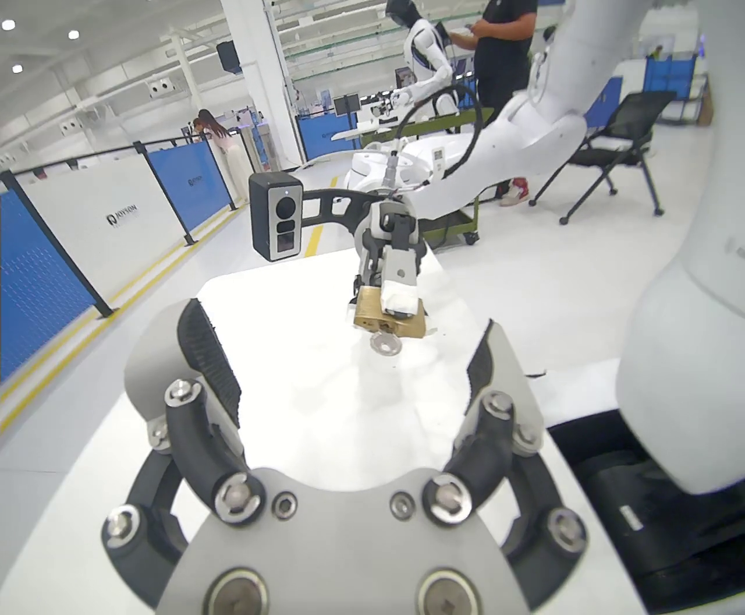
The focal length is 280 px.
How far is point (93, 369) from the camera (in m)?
1.563
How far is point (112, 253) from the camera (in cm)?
220.3
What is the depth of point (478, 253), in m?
1.782
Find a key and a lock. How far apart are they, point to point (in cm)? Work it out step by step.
Key: at (386, 345), depth ≈ 16.4 cm
Lock: at (367, 303), depth ≈ 17.9 cm
Offset in the image plane ≈ 2.7 cm
Depth offset = 17.9 − 16.4 = 1.5 cm
Total distance = √(offset in the image plane² + depth offset²) = √(2.7² + 1.5²) = 3.1 cm
